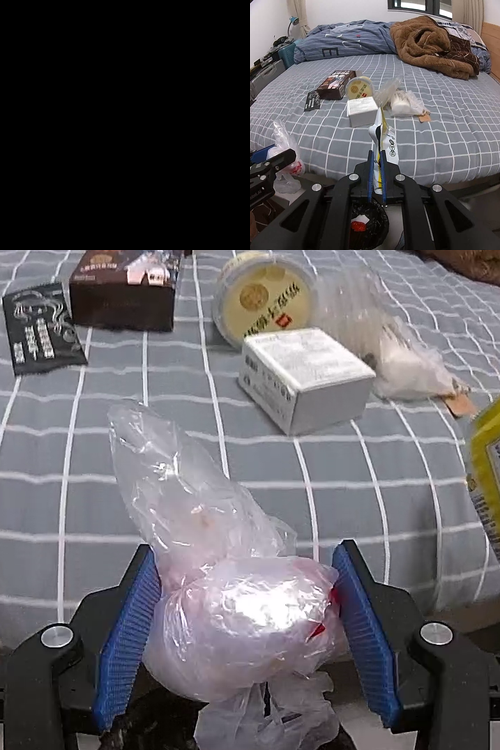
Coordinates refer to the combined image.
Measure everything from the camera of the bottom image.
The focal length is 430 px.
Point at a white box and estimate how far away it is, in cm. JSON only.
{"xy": [305, 380], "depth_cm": 26.7}
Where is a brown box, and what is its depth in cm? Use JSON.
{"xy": [130, 275], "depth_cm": 32.2}
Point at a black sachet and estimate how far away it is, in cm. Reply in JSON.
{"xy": [39, 331], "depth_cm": 32.3}
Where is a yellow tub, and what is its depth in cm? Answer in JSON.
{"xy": [266, 299], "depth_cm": 32.6}
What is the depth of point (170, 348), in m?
0.34
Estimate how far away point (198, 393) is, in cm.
30.7
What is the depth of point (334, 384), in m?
0.28
